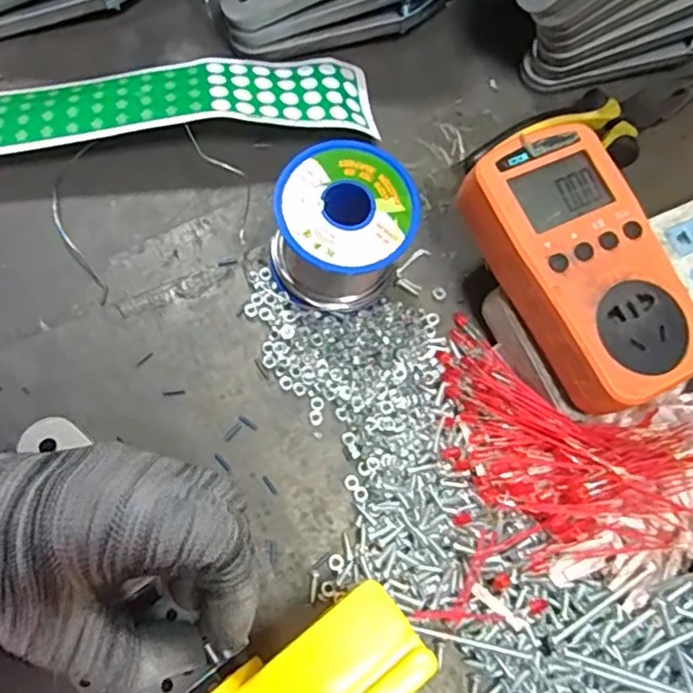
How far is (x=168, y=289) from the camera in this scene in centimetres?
33.4

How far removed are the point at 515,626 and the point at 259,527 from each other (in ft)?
0.419

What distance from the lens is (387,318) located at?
1.112ft

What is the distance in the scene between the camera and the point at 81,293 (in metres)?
0.329

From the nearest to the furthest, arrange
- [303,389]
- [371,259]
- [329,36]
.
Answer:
[371,259], [303,389], [329,36]

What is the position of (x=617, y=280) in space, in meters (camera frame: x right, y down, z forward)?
(0.119, -0.029, 0.288)

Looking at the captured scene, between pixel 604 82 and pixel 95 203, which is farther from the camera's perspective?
pixel 604 82

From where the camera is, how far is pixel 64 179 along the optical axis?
0.345 meters

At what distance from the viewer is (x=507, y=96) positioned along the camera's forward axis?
1.323ft

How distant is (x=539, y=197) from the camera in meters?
0.296

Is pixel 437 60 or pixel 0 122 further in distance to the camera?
pixel 437 60

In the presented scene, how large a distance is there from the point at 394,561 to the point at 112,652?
132 millimetres

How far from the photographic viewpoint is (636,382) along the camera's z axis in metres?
0.277

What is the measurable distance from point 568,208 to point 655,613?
0.190 metres

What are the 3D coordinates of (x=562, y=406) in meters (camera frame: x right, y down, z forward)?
(0.101, 0.028, 0.309)

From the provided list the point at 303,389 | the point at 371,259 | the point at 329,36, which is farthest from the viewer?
the point at 329,36

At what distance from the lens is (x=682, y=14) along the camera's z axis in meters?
0.371

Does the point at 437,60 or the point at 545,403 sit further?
the point at 437,60

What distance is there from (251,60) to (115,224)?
127 millimetres

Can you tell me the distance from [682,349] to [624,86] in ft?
0.712

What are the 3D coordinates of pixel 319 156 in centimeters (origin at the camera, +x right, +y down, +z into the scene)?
(-1.3, -8.9, 29.9)

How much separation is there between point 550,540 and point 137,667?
193 mm

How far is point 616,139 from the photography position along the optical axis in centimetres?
38.2
